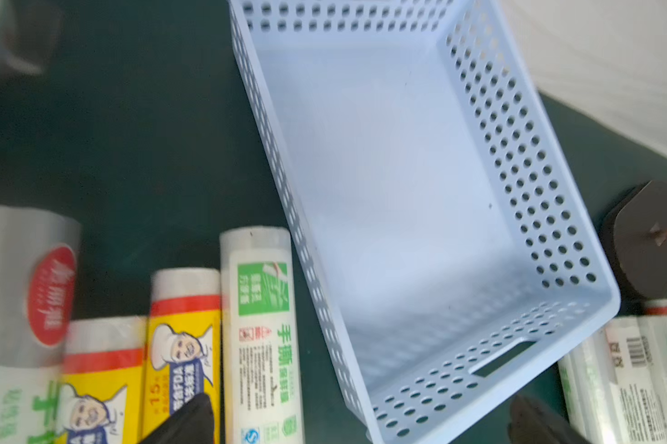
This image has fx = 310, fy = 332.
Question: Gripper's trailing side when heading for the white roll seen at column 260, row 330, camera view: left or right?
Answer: right

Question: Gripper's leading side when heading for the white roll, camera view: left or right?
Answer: left

